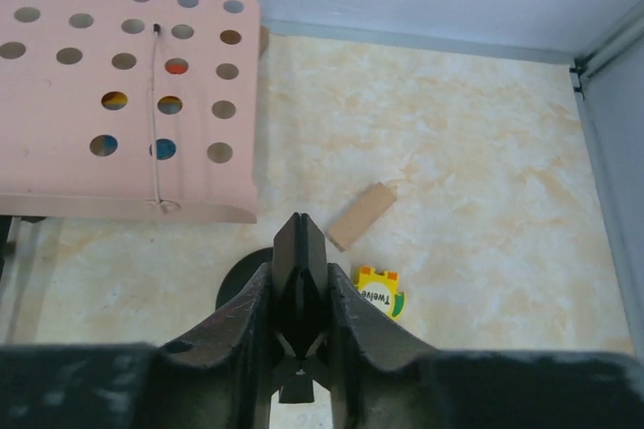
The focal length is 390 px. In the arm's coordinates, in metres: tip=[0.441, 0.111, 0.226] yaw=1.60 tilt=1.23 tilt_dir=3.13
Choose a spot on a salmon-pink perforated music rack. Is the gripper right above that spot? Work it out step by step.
Salmon-pink perforated music rack: at (69, 117)
Going straight down, the gripper lands at: (303, 270)
Offset right in the image ~ -0.169 m
Offset up in the image ~ 0.142 m
Image right, in the arm's axes = (cos(yaw), sin(yaw)) = (cos(1.60), sin(1.60)) = (-0.029, 1.000)
Image up, in the arm's axes = (-sin(yaw), cos(yaw)) = (-1.000, -0.029)
Move = offset right * image right + offset up * image up = -0.169 * (-0.029, 1.000) + 0.142 * (-1.000, -0.029) = (-0.137, -0.173) m
Goal = tip + move = (0.441, 0.111) + (-0.137, -0.173) = (0.304, -0.062) m
Distance to move = sqrt((-0.137)**2 + (-0.173)**2) = 0.221 m
Lined up (within 0.02 m)? 0.221 >= 0.02, so no
